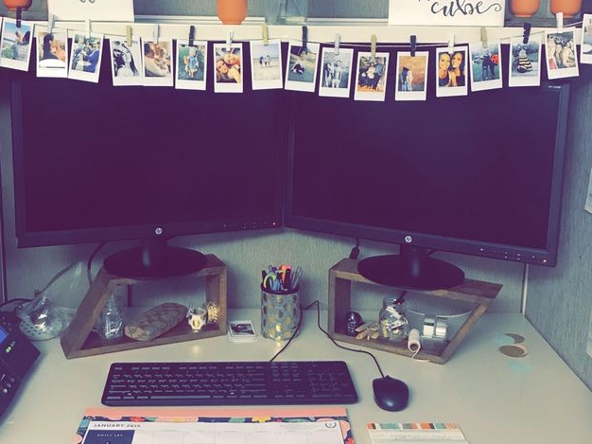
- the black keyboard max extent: 0.42 metres.
